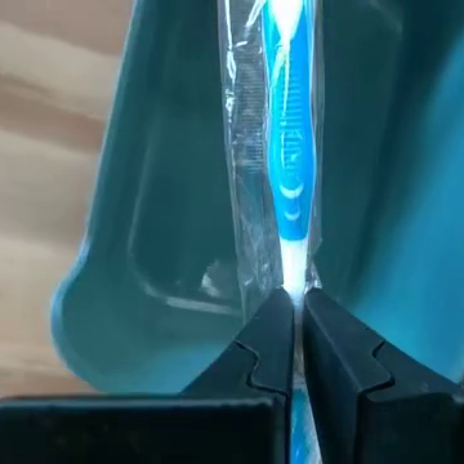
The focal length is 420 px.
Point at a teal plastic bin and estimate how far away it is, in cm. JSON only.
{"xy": [435, 62], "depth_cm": 20.0}
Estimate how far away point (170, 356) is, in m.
0.182
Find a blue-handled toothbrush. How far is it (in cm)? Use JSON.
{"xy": [294, 137], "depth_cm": 10.2}
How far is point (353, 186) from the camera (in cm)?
21.7
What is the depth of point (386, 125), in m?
0.218
